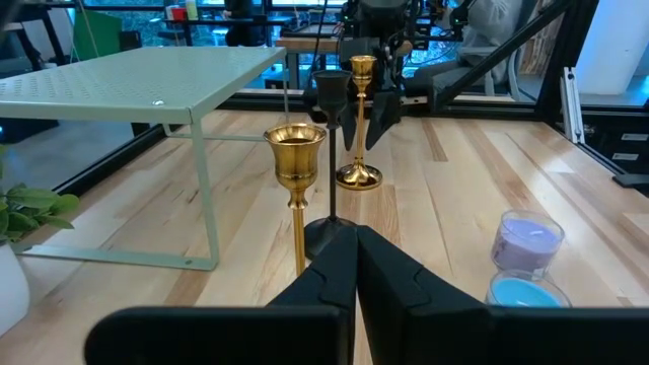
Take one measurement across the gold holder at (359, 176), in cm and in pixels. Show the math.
Real size: about 17.1 cm
Edge pixels: (358, 56), (358, 190)
Apparent size = 190 - 56 = 134 px
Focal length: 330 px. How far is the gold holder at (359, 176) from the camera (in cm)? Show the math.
Depth = focal length * real size / apparent size = 330 * 17.1 / 134 = 42.1 cm
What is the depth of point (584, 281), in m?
0.300
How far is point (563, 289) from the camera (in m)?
0.291
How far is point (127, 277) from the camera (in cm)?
30.5
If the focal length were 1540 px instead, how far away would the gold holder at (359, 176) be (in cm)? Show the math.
Depth = focal length * real size / apparent size = 1540 * 17.1 / 134 = 196.5 cm
